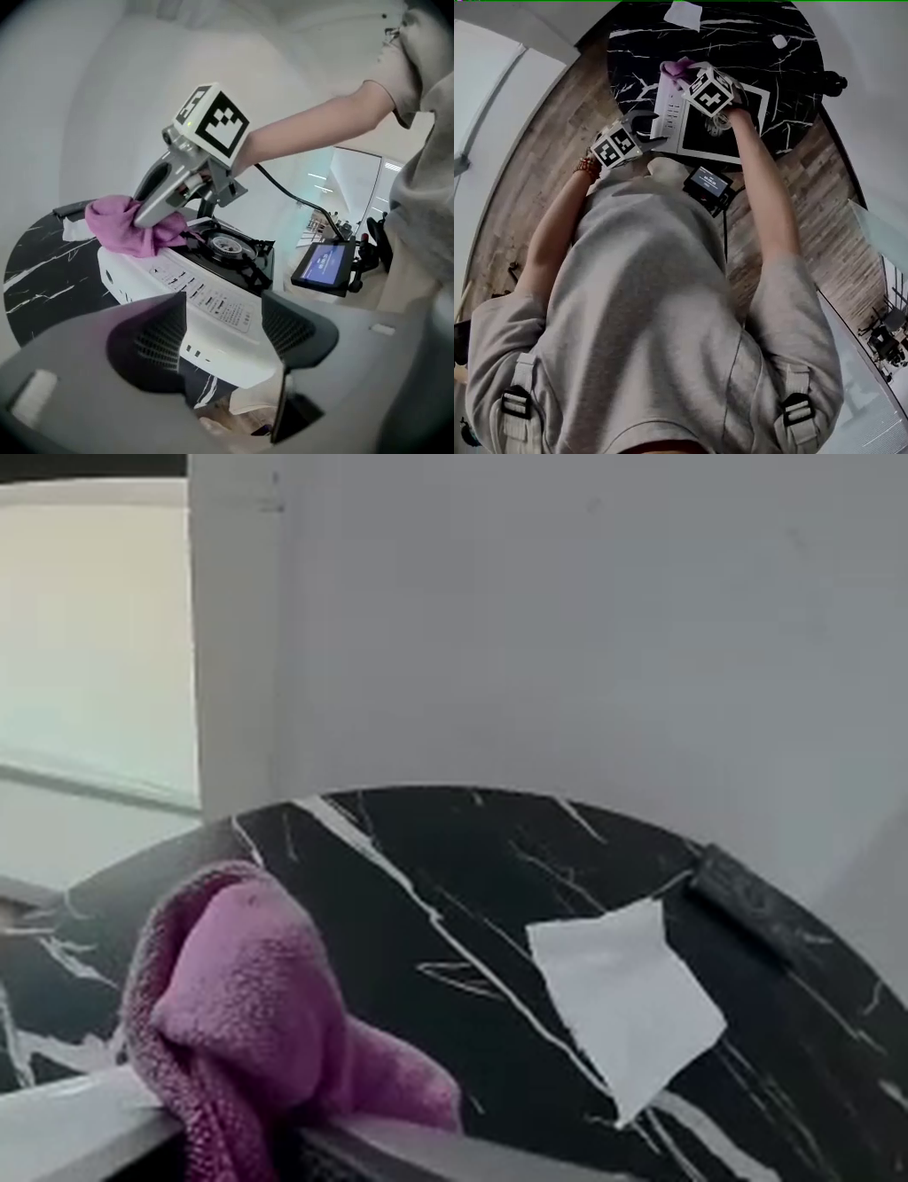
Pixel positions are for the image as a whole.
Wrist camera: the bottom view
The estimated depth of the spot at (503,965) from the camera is 12 inches.
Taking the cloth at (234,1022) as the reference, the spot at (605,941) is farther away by 10 inches.
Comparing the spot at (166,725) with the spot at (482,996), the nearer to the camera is the spot at (482,996).
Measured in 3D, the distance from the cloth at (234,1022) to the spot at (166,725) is 42 inches.
